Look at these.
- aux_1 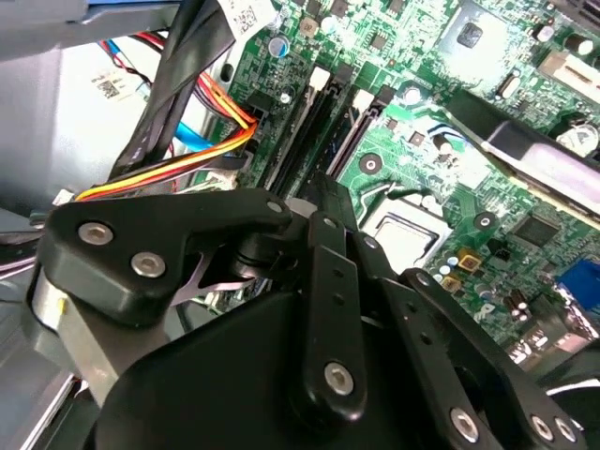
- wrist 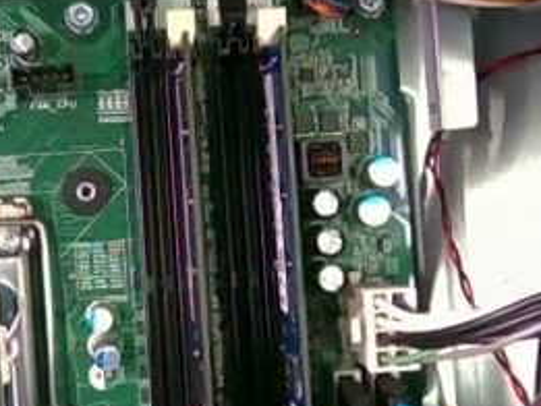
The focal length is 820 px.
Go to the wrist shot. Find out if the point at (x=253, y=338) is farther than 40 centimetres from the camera no
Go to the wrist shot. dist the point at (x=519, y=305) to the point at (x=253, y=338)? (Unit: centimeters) about 6.3 centimetres
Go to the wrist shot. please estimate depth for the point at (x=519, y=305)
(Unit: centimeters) about 16.7 centimetres
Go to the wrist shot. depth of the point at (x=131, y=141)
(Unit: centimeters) about 20.2 centimetres
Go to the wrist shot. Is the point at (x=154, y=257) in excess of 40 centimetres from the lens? no
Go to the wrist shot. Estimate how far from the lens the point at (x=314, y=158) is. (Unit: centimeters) about 20.1 centimetres
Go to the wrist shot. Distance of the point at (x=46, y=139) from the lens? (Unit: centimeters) about 19.9 centimetres
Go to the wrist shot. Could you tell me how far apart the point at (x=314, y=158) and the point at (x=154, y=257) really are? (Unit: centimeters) about 4.6 centimetres
